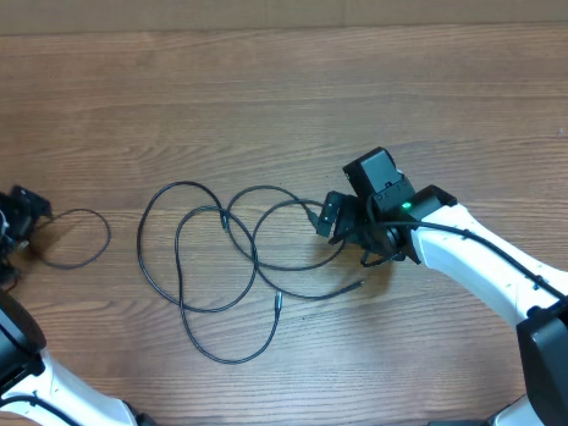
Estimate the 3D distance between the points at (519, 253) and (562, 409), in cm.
14.0
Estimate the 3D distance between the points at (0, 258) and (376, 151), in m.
0.542
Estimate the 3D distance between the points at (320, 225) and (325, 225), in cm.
0.7
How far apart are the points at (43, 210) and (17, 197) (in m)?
0.046
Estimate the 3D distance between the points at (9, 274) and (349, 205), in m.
0.506
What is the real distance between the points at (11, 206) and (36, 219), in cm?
3.7
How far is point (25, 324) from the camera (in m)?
0.514
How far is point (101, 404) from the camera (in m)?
0.649
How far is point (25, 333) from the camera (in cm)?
49.5
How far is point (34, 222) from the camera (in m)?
0.812
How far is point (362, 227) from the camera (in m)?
0.764
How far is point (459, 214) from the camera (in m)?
0.590
